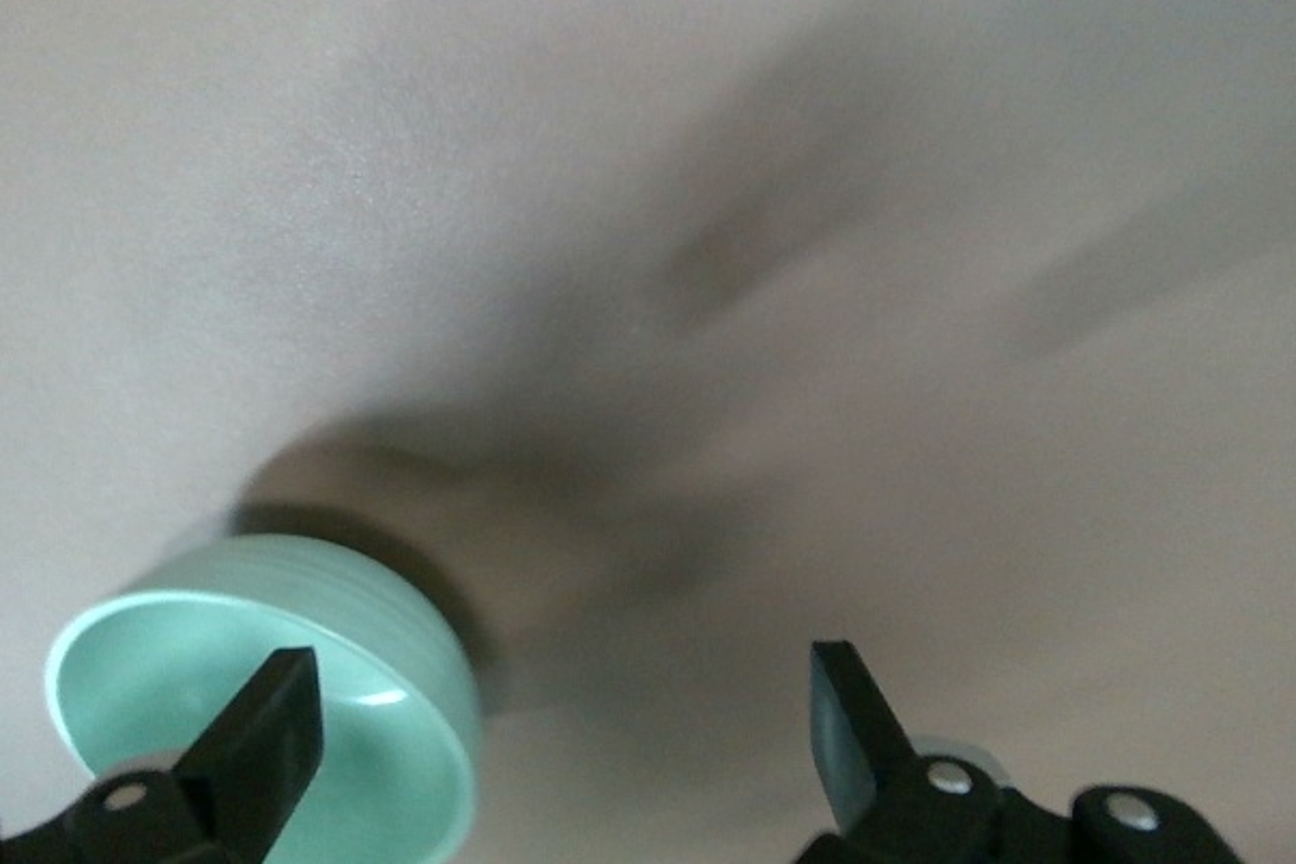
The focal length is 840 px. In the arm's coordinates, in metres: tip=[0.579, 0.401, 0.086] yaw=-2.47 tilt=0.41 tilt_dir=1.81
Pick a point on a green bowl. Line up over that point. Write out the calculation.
Green bowl: at (142, 669)
Where the gripper would land: (637, 418)
Gap right in the image ≈ -0.161 m
Gap up in the image ≈ -0.090 m
Image right, in the arm's axes = (cos(yaw), sin(yaw)) = (cos(-2.47), sin(-2.47)) = (-0.783, -0.622)
Image up, in the arm's axes = (-sin(yaw), cos(yaw)) = (0.622, -0.783)
Move = gap right × image right + gap up × image up = -0.161 × (-0.783, -0.622) + (-0.090) × (0.622, -0.783) = (0.070, 0.171) m
New position = tip + move = (0.579, 0.401) + (0.070, 0.171) = (0.649, 0.572) m
Length of the move = √(0.070² + 0.171²) = 0.185 m
Lined up before the move (within 0.02 m)? 0.185 ≥ 0.02, so no
